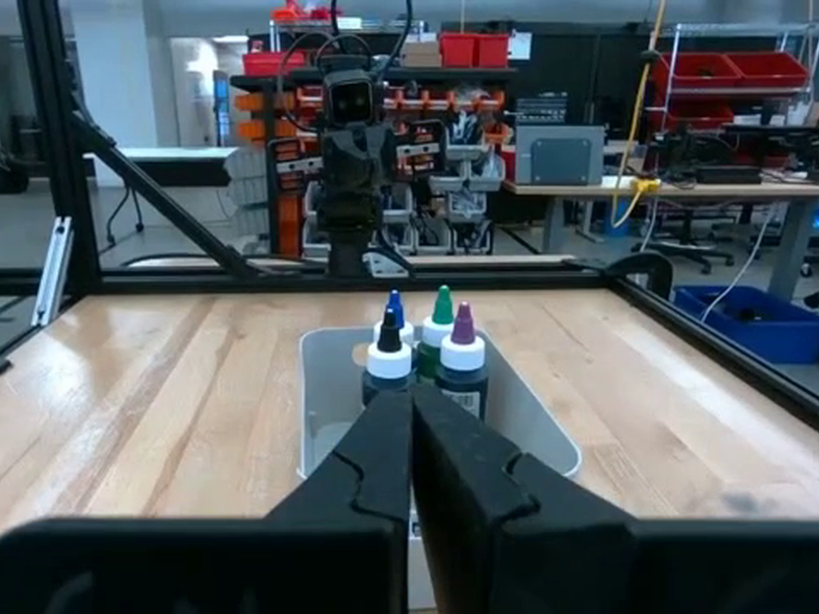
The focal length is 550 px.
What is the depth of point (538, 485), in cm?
6.5
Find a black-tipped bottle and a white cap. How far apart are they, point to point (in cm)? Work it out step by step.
Black-tipped bottle: at (388, 376), depth ≈ 34.3 cm
White cap: at (463, 357), depth ≈ 34.8 cm
Gap in the image plane ≈ 4.9 cm
Depth gap = 34.8 - 34.3 = 0.5 cm
Total distance = √(gap in the image plane² + depth gap²) = √(4.9² + 0.5²) = 4.9 cm
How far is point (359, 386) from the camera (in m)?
0.451
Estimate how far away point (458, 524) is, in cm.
7.2
